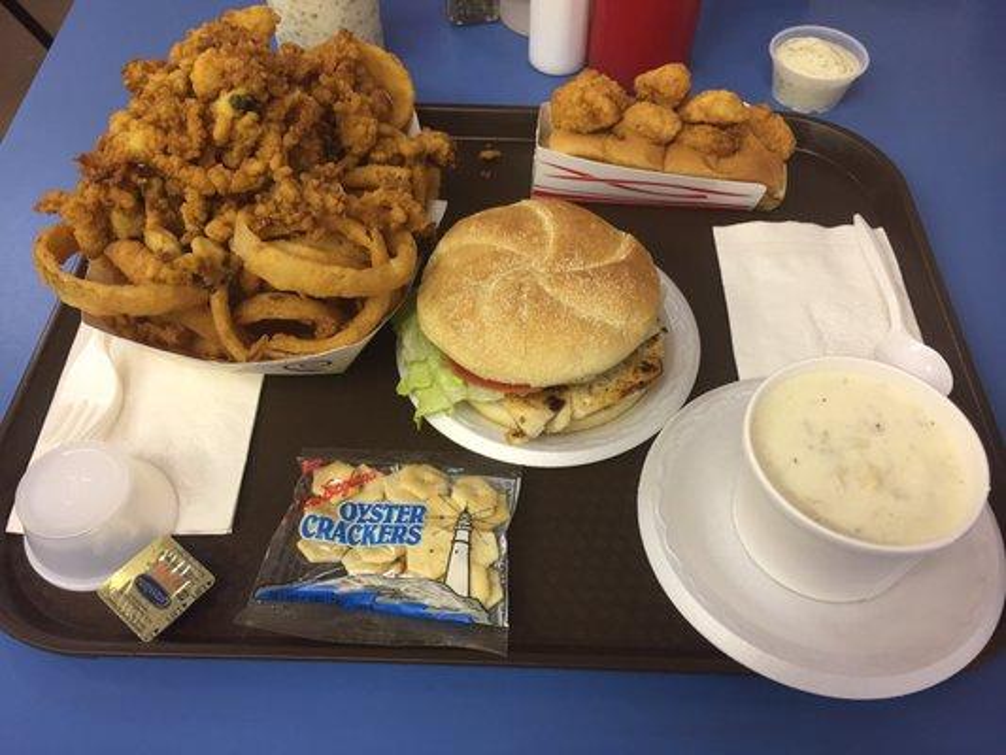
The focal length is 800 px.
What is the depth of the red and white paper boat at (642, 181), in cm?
44.7
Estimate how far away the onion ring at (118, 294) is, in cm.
32.7
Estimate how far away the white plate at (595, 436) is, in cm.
36.7
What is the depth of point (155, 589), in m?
0.31
